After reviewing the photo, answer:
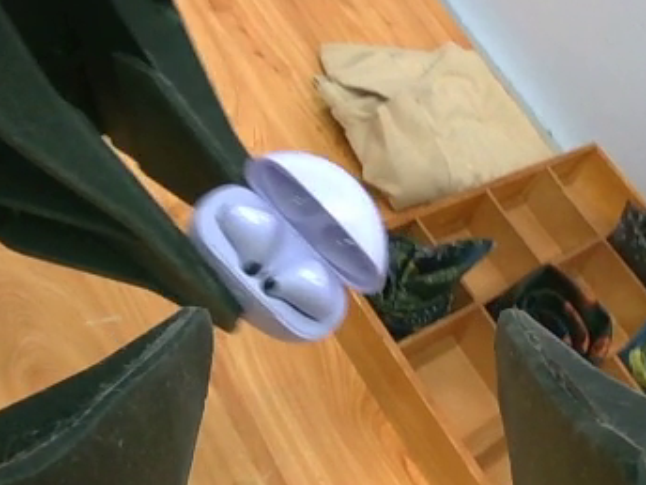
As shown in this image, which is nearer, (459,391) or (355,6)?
(459,391)

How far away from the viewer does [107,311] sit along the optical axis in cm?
48.7

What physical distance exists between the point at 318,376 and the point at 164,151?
31.9 cm

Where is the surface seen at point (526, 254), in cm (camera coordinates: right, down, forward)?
(16.8, 1.0, 58.9)

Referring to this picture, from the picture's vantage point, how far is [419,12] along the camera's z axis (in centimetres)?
81.3

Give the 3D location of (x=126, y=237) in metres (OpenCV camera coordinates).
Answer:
(-0.051, -0.001, 0.197)

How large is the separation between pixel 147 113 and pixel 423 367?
1.237 feet

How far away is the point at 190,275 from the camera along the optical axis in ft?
0.645

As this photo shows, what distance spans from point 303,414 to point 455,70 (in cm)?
39.8

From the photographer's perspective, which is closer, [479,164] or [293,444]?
[293,444]

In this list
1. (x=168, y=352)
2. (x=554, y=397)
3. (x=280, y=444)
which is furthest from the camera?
(x=280, y=444)

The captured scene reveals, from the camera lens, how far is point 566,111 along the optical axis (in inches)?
30.29

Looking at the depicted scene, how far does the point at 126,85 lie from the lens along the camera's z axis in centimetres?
20.4

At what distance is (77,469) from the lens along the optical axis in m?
0.088

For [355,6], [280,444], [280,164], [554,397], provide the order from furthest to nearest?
[355,6] → [280,444] → [280,164] → [554,397]

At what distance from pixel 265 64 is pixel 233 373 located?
0.308m

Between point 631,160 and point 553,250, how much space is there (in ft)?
0.495

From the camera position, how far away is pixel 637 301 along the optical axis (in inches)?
24.02

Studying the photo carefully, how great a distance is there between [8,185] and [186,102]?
5.4cm

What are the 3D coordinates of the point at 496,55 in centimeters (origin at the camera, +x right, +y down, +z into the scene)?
(20.2, -21.7, 83.0)

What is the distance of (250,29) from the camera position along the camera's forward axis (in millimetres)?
694

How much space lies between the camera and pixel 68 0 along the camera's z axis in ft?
0.645

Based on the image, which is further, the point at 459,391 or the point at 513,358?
the point at 459,391
